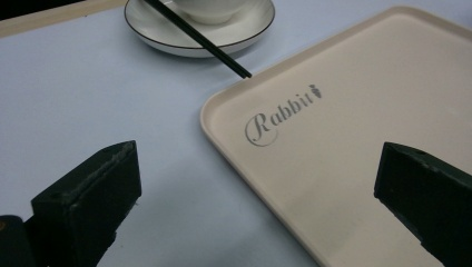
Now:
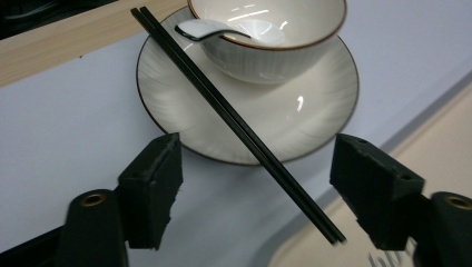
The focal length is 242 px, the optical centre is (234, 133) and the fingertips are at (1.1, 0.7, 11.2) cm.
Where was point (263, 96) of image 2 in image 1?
[216, 30]
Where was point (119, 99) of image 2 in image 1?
[113, 37]
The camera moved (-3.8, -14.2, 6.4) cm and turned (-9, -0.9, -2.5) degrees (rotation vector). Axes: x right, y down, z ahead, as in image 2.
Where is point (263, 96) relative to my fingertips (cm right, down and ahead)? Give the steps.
Same point in image 1: (216, 30)
Lens distortion: small
Corrected for the turn = (216, 30) rotated by (9, 0.9, 2.5) degrees = (224, -19)
Parallax in y = -19 - 96 = -115 px
Pixels from centre = -19 - 133 = -152 px
Depth = (focal length * move down - pixels from centre * move ahead) / parallax = (242 * (-14.2) - (-152) * 6.4) / (-115) = (-3436.4 - (-972.8)) / (-115) = -2463.6 / (-115) = 21.4 cm
Right of the camera = (x - centre x) * depth / focal length = (263 - 234) * 21.4 / 242 = 2.6 cm
Down from the camera = (y - centre y) * depth / focal length = (96 - 133) * 21.4 / 242 = -3.3 cm
Offset = (right, down, depth) - fingertips = (2.6, -3.3, 21.4) - (1.1, 0.7, 11.2) = (1.5, -4.0, 10.2) cm
Would closing now pinch that exact spot? no
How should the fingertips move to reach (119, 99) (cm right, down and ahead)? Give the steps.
Same point in image 1: (113, 37)
Lens distortion: small
Corrected for the turn = (113, 37) rotated by (9, 0.9, 2.5) degrees = (114, -15)
Parallax in y = -15 - 99 = -114 px
Pixels from centre = -15 - 133 = -148 px
Depth = (focal length * move down - pixels from centre * move ahead) / parallax = (242 * (-14.2) - (-148) * 6.4) / (-114) = (-3436.4 - (-947.2)) / (-114) = -2489.2 / (-114) = 21.8 cm
Right of the camera ≈ -10.5 cm
Down from the camera ≈ -3.0 cm
Offset = (right, down, depth) - fingertips = (-10.5, -3.0, 21.8) - (1.1, 0.7, 11.2) = (-11.6, -3.7, 10.6) cm
Would closing now pinch that exact spot? no
